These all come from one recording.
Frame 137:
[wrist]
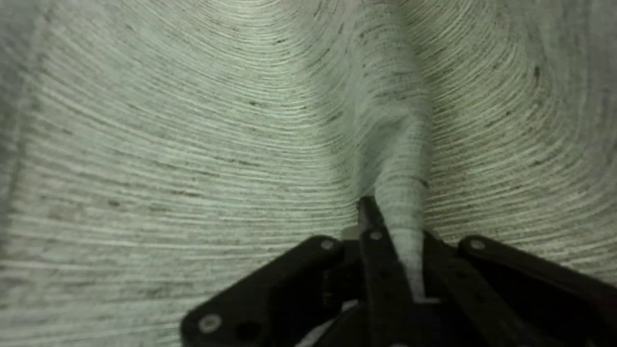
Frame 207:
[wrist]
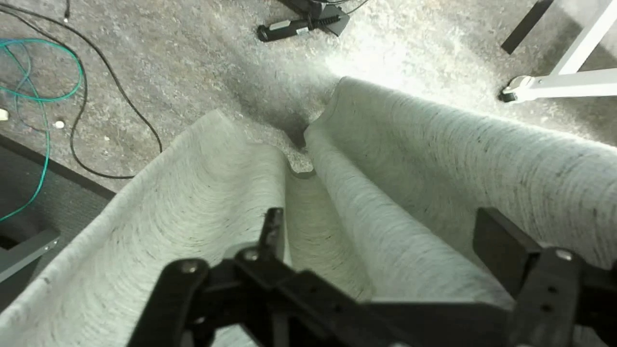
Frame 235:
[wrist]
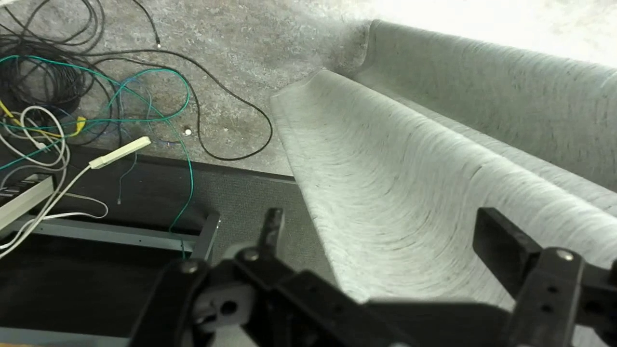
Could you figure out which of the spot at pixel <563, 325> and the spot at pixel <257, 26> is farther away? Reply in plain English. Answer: The spot at pixel <257, 26> is the farther one.
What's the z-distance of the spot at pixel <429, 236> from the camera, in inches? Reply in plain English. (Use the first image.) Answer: It's roughly 5.1 inches from the lens.
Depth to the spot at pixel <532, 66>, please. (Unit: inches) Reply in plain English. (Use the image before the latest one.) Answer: 51.6 inches.
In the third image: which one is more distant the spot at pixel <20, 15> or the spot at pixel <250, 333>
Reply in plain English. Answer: The spot at pixel <20, 15> sits farther back.
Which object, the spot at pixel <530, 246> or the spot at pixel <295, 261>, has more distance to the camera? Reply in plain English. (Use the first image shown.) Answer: That would be the spot at pixel <530, 246>.
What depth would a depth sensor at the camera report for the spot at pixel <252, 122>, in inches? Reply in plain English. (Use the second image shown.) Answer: It's about 49.4 inches away.
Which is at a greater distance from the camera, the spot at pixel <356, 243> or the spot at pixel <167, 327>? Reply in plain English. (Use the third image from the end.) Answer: The spot at pixel <167, 327> is more distant.
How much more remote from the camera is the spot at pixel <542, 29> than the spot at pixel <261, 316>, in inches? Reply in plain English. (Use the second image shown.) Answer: Approximately 46.0 inches.
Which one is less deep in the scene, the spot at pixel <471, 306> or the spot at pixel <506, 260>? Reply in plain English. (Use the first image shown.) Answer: The spot at pixel <471, 306> is closer.
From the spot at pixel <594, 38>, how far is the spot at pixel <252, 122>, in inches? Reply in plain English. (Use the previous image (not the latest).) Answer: Roughly 45.0 inches.
